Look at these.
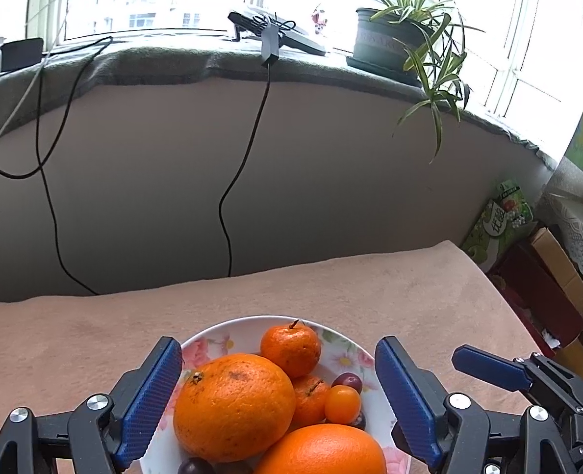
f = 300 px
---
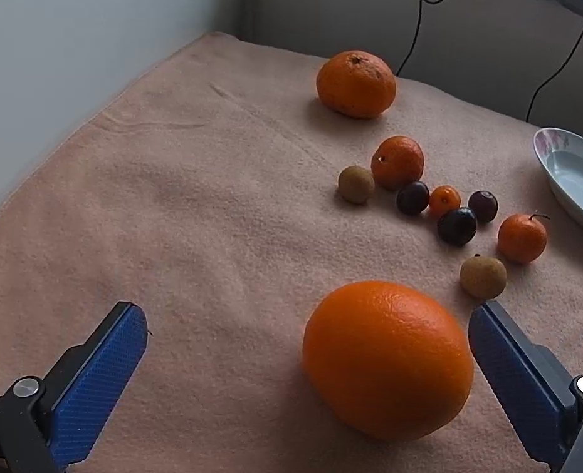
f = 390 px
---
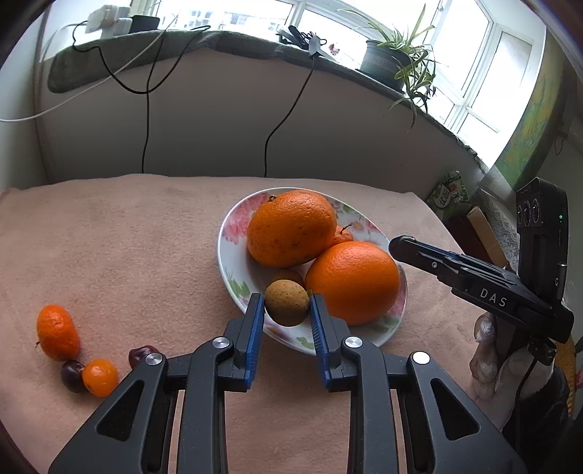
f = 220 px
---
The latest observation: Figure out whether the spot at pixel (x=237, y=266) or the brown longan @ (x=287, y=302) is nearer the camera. brown longan @ (x=287, y=302)
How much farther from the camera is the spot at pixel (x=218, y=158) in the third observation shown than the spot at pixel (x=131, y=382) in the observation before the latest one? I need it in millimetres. 229
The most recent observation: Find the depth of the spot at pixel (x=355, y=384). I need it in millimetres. 63
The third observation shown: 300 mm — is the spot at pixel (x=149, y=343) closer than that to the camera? yes
